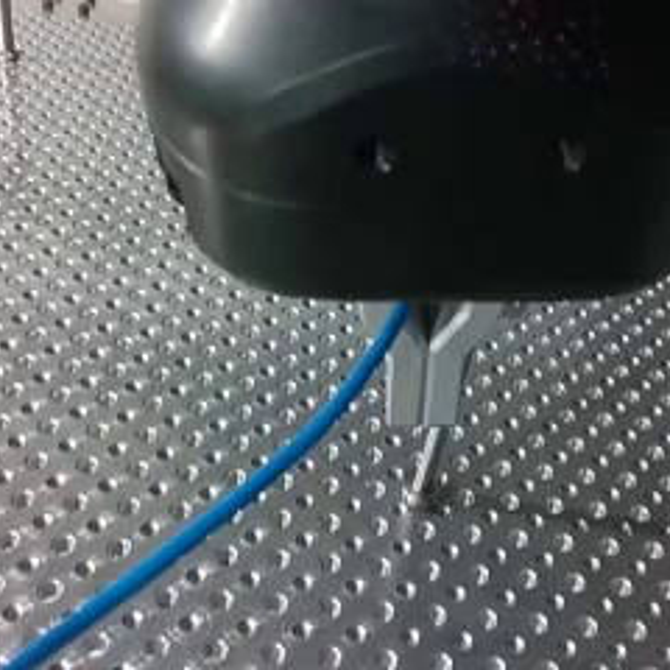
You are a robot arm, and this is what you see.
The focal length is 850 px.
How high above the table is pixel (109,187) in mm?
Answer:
about 0 millimetres
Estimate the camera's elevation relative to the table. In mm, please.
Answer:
about 269 millimetres
